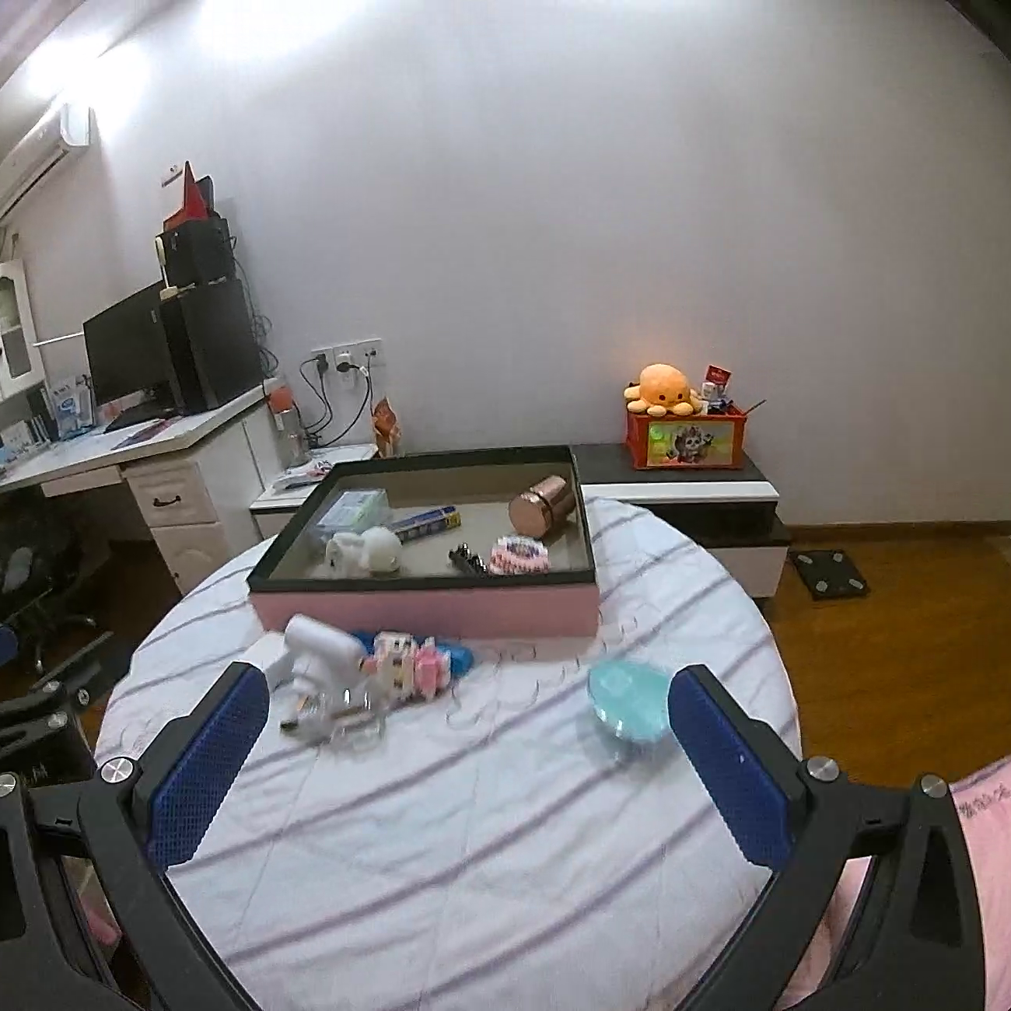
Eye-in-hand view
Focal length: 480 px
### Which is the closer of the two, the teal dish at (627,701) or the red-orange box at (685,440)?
Pretty sure it's the teal dish.

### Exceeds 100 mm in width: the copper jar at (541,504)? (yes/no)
no

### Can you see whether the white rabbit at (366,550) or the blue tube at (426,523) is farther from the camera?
The blue tube is farther.

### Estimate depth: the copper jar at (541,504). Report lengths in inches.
17.6 in.

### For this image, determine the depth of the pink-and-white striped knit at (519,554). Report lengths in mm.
Somewhere near 401 mm.

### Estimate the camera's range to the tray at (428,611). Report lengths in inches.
Roughly 14.1 in.

